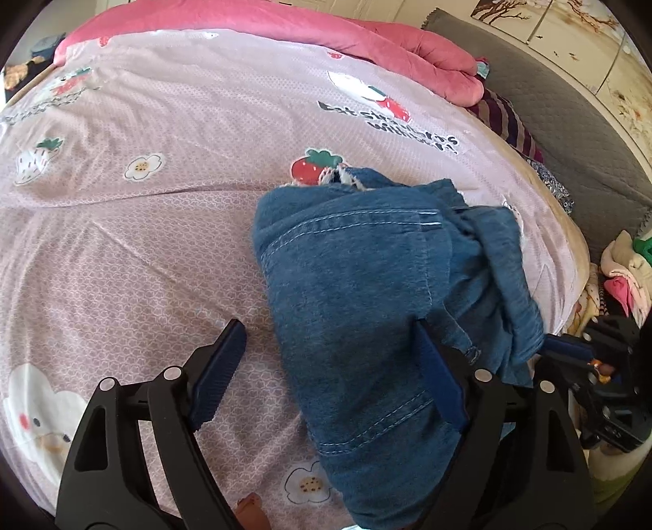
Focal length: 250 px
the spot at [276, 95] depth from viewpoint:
26.0 centimetres
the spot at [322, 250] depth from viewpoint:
10.5 centimetres
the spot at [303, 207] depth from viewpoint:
11.5 centimetres
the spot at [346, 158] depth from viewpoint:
23.1 centimetres
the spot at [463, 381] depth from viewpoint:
6.7 centimetres
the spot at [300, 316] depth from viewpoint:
9.7 centimetres
